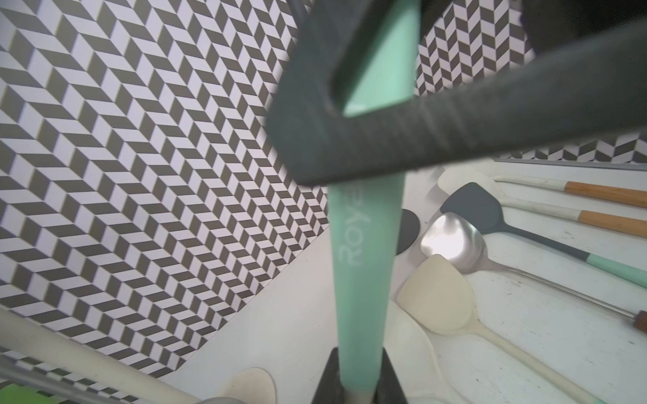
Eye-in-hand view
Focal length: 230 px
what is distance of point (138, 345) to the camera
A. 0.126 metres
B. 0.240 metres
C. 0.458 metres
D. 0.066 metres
C. 0.458 metres

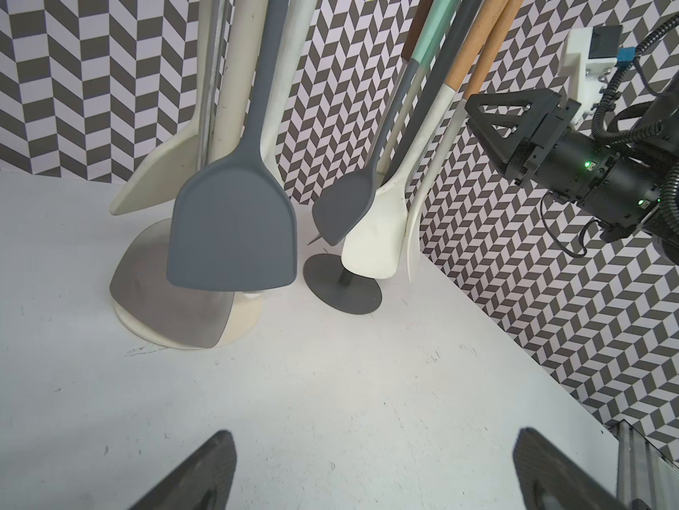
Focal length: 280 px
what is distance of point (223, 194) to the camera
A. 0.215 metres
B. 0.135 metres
A. 0.215 metres

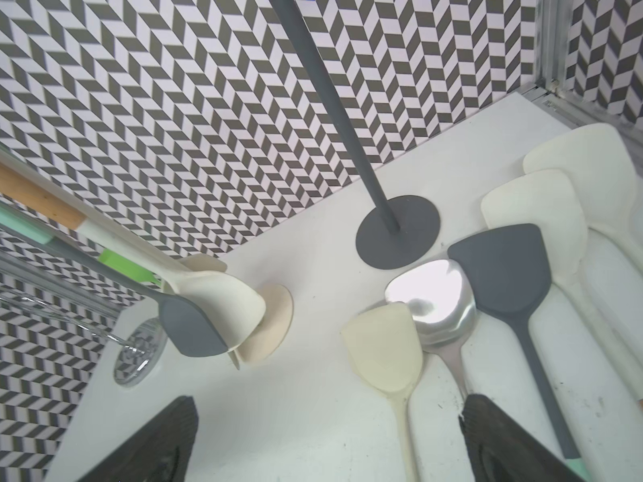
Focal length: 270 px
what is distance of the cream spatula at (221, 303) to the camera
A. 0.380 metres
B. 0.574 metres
A. 0.380 metres

